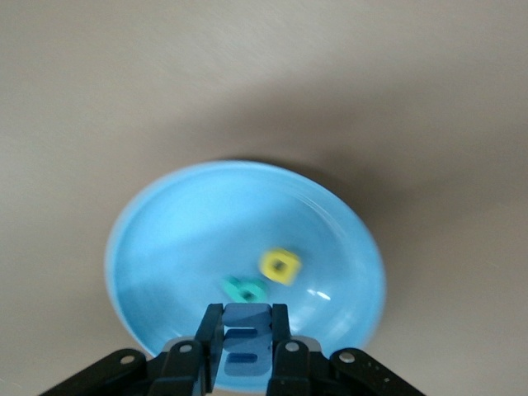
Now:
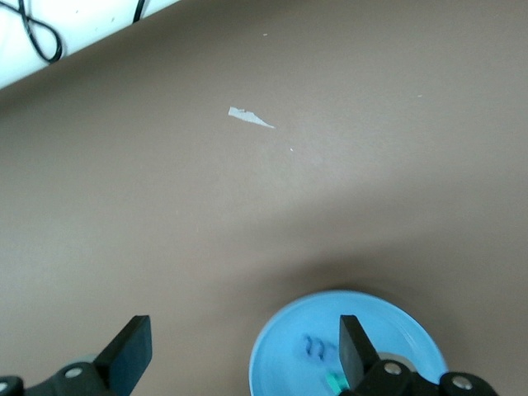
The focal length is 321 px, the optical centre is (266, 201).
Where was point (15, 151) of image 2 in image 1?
out of view
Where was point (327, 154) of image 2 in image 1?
out of view
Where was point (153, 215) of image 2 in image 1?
out of view
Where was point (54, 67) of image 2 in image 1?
out of view
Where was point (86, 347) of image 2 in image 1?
out of view
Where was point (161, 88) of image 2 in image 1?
out of view
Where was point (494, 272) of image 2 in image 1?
[465, 122]
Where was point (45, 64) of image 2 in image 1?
out of view
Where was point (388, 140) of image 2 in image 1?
out of view
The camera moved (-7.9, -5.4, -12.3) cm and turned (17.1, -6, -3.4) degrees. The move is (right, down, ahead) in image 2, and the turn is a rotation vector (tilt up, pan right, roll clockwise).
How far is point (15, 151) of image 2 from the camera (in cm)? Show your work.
In image 1: out of view, so can't triangulate
Depth by eye: about 39.6 cm
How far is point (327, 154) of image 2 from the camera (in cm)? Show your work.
In image 1: out of view, so can't triangulate
Depth by eye: about 33.3 cm
